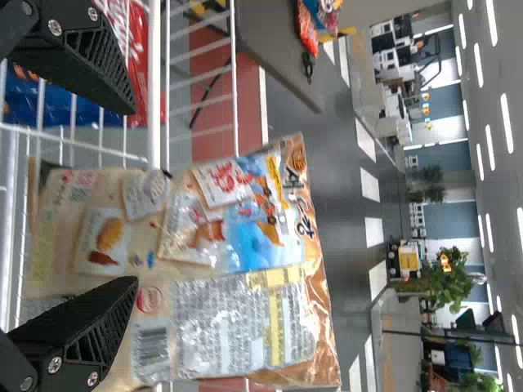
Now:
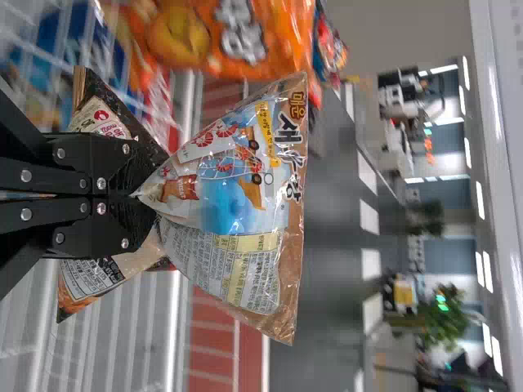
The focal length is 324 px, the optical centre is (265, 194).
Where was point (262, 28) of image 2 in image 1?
out of view
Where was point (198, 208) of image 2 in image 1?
moved
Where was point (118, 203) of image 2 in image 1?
moved
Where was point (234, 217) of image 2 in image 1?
moved
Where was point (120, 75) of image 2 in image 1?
out of view
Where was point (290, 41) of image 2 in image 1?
out of view
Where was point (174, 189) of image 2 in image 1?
moved
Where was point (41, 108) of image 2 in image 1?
out of view
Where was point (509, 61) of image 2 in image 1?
out of view
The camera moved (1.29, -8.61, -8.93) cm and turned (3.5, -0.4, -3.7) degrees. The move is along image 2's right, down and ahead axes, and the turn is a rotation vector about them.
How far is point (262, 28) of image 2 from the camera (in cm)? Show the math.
Same point in image 1: out of view, so can't triangulate
Depth ≈ 34.9 cm
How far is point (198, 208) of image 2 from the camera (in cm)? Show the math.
Same point in image 1: it moved, so can't triangulate
Depth ≈ 14.5 cm
